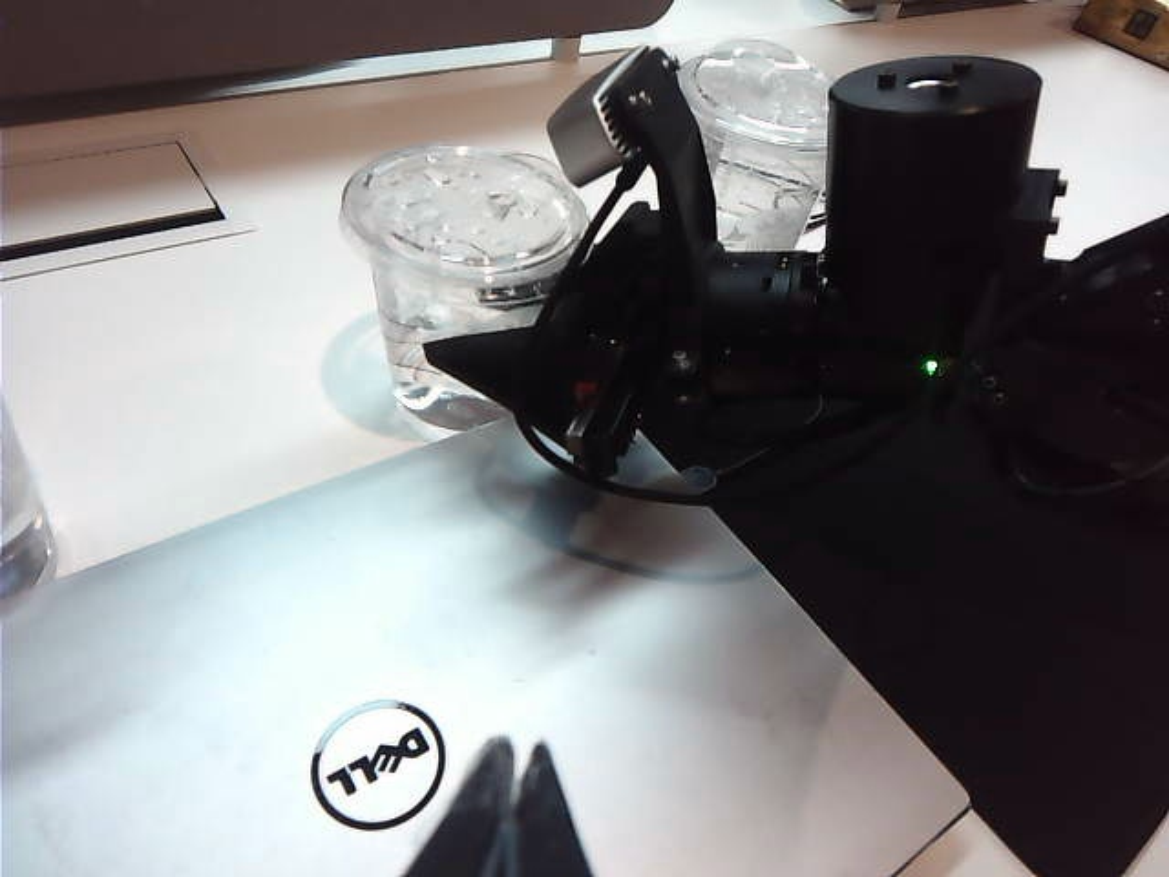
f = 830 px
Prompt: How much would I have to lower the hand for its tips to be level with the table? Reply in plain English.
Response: To bring its tips level with the table, the hand must descend 7.4 inches.

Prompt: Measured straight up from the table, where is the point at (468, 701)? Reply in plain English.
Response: Measured up from the table, the point at (468, 701) is at 0.8 inches.

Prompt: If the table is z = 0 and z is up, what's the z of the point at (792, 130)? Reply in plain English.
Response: Measured up from the table, the point at (792, 130) is at 4.7 inches.

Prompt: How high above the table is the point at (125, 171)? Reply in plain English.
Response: The point at (125, 171) is 0.0 inches above the table.

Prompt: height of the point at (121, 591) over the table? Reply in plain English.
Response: The point at (121, 591) is 0.8 inches above the table.

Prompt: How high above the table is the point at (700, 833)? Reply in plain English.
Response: The point at (700, 833) is 0.8 inches above the table.

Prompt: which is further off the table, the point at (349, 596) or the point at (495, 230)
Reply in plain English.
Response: Of the point at (349, 596) and the point at (495, 230), the point at (495, 230) is higher.

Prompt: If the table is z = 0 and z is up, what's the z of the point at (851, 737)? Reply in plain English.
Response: The point at (851, 737) is 0.8 inches above the table.

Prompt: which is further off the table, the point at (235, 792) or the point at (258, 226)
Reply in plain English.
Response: Of the point at (235, 792) and the point at (258, 226), the point at (235, 792) is higher.

